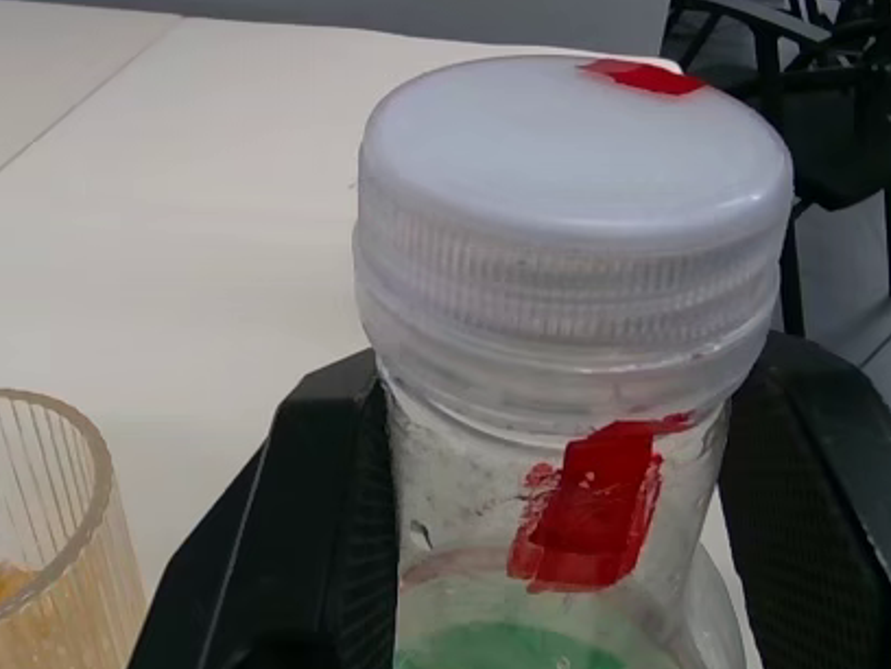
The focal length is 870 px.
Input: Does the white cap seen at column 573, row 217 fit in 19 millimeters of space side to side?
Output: Nope
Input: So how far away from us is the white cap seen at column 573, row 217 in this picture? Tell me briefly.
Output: 59 millimeters from the camera.
